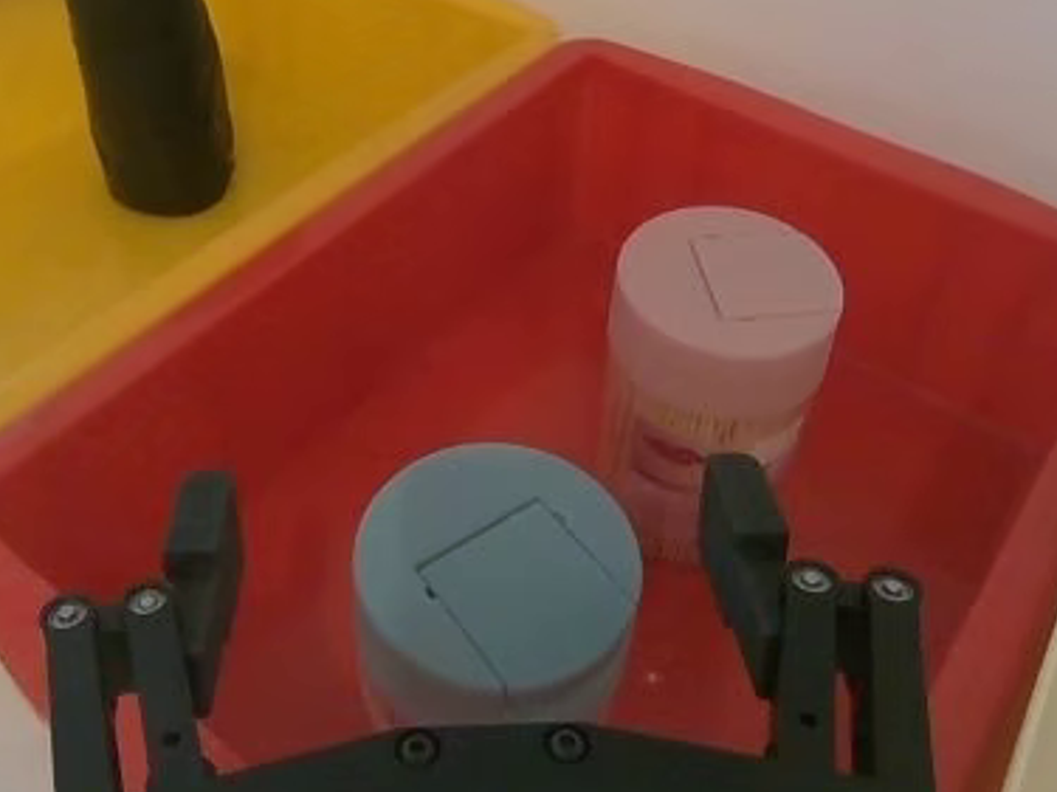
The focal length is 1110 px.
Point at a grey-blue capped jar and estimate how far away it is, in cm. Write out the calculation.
Pixel: (500, 579)
Edges: (353, 583), (641, 583)
Size in the image = 641 − 353 = 288 px
Physical size ≈ 4.8 cm
Depth = focal length × physical size ÷ size in the image = 1110 × 4.8 ÷ 288 = 18.5 cm
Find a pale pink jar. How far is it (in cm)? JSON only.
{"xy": [725, 333], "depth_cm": 23.3}
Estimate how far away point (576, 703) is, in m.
0.178
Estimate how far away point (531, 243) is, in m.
0.362
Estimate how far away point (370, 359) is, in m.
0.314
